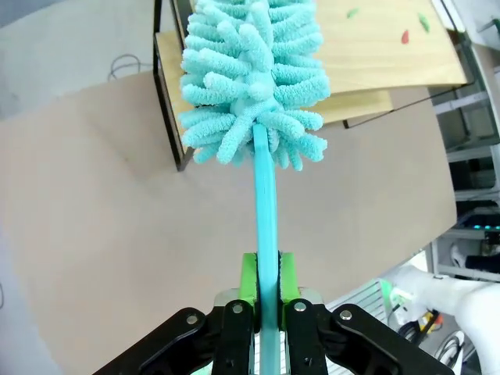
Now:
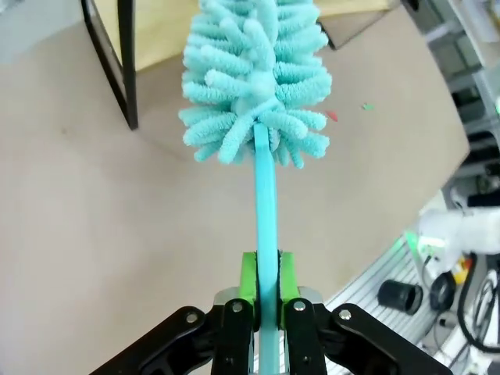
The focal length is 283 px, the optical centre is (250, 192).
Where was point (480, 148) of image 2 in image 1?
[487, 212]
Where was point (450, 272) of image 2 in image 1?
[417, 322]
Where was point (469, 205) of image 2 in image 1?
[465, 265]
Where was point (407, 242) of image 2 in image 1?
[381, 289]
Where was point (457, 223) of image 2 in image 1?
[426, 282]
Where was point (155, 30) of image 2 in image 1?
hidden
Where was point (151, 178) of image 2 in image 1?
[186, 208]
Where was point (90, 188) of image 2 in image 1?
[141, 206]
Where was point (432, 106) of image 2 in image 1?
[425, 180]
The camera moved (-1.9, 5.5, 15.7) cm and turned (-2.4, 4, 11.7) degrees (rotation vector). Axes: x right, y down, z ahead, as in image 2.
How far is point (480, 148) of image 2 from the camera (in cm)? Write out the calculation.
Match in image 1: (487, 212)
Lens distortion: too large to triangulate
Estimated depth ≈ 167.4 cm
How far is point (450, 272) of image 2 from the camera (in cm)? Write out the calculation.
Match in image 1: (417, 322)
Lens distortion: too large to triangulate
Estimated depth ≈ 75.1 cm
